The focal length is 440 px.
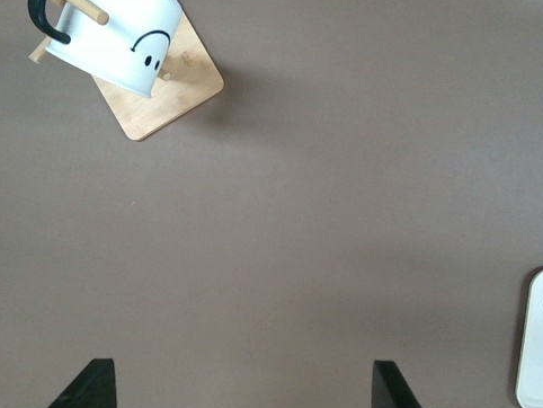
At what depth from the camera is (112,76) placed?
0.366 metres

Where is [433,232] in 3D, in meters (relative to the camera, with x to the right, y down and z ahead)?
(0.234, 0.042, 0.630)

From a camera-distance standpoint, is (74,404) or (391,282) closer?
(74,404)

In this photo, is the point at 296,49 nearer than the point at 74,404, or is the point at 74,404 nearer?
the point at 74,404

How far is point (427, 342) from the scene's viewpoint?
63.8cm

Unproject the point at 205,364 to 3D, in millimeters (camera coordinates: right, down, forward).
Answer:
(-100, 244, 654)

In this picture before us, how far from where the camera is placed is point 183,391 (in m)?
0.657

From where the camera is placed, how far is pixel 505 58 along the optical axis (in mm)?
615

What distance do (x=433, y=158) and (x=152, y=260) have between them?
1.431 feet

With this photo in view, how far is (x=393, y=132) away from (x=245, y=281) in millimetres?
305

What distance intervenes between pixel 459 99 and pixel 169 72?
41.3cm

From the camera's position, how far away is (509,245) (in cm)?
62.6

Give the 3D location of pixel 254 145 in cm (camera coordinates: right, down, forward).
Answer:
(-2.5, -8.4, 63.6)

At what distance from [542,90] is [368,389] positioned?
19.59 inches

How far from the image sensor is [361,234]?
0.635 meters

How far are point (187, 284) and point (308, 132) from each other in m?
0.286

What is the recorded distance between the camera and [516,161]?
62.0cm

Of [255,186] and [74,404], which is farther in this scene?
[255,186]

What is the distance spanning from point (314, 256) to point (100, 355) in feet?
1.187

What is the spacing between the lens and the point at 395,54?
621 millimetres

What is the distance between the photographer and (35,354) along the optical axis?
66.5cm
